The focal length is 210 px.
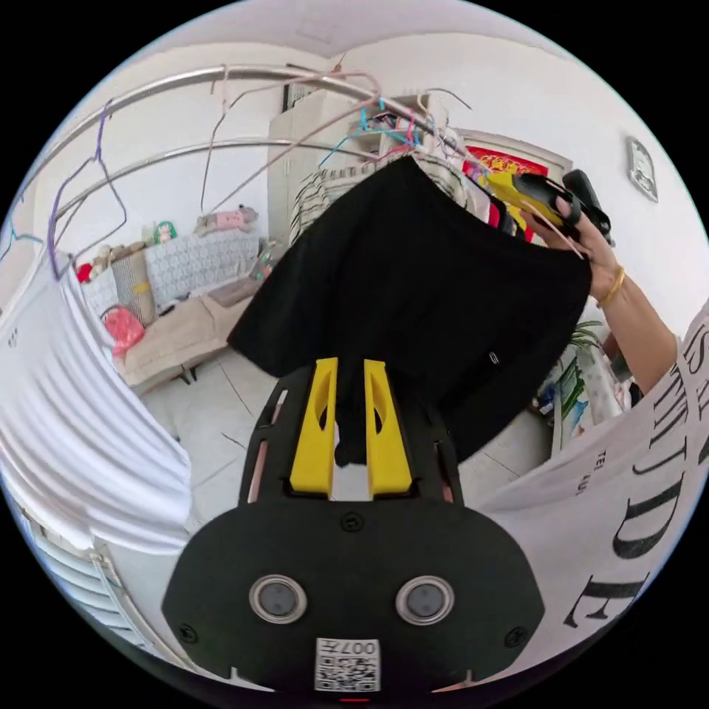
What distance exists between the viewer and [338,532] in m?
0.043
